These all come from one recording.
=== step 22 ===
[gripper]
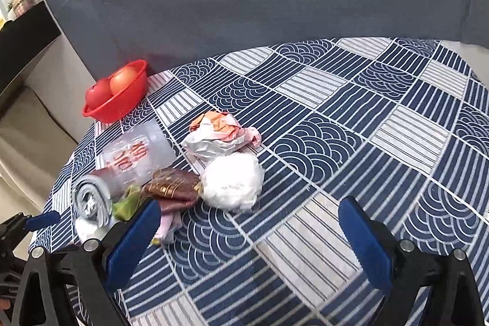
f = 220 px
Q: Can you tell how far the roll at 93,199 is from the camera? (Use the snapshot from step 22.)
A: 7.7 inches
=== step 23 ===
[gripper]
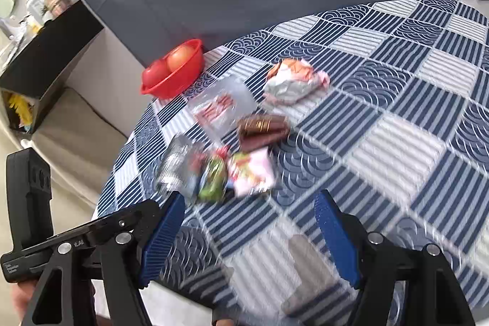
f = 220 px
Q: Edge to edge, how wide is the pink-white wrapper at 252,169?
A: 2.0 inches
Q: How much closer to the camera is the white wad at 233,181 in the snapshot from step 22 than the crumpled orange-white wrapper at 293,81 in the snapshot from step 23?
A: 2.9 inches
